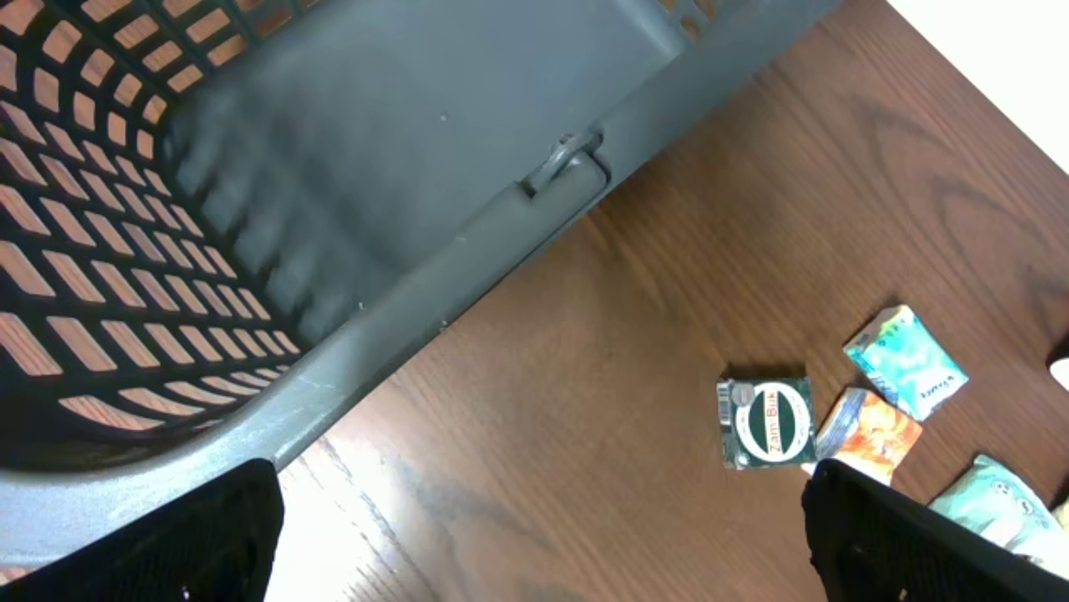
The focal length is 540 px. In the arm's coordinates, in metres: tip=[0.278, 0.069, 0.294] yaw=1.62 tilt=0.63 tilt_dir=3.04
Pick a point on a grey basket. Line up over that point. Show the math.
Grey basket: at (264, 216)
Spot straight below the gripper: (487, 418)
Gap right in the image ≈ -0.157 m
Gap up in the image ≈ 0.135 m
Image right, in the arm's axes = (cos(yaw), sin(yaw)) = (cos(1.62), sin(1.62)) = (-0.049, 0.999)
Image up, in the arm's axes = (-sin(yaw), cos(yaw)) = (-0.999, -0.049)
Move = gap right × image right + gap up × image up = -0.157 × (-0.049, 0.999) + 0.135 × (-0.999, -0.049) = (-0.127, -0.163) m
New position = tip + move = (0.278, 0.069) + (-0.127, -0.163) = (0.151, -0.094) m
Distance to move = √((-0.127)² + (-0.163)²) = 0.207 m
Already lined up (within 0.02 m)? 0.207 ≥ 0.02, so no
